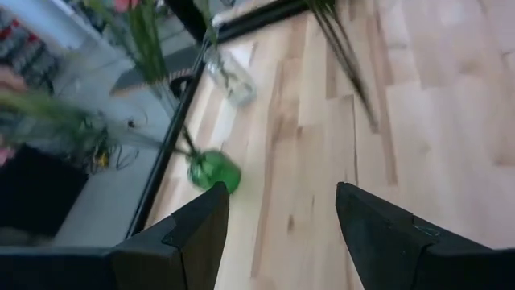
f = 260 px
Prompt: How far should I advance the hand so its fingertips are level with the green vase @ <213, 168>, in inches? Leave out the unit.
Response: 9.9

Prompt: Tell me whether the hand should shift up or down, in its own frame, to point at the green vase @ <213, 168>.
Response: down

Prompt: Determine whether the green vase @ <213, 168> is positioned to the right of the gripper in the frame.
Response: No

